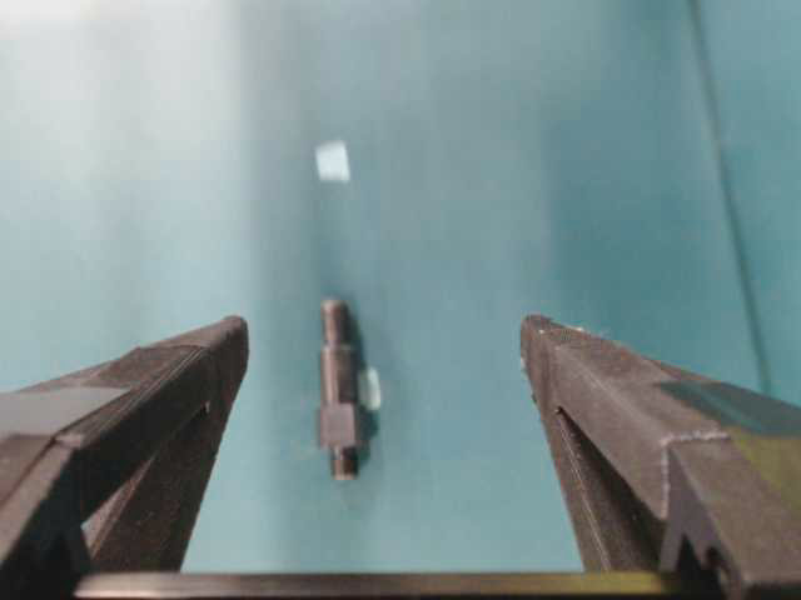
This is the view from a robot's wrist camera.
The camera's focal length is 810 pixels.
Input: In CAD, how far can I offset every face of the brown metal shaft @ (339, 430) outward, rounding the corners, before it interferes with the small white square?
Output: 48 millimeters
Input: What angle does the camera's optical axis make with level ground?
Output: 81 deg
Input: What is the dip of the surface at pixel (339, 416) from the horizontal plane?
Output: 10 deg
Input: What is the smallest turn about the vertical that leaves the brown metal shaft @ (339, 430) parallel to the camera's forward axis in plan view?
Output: 1 deg
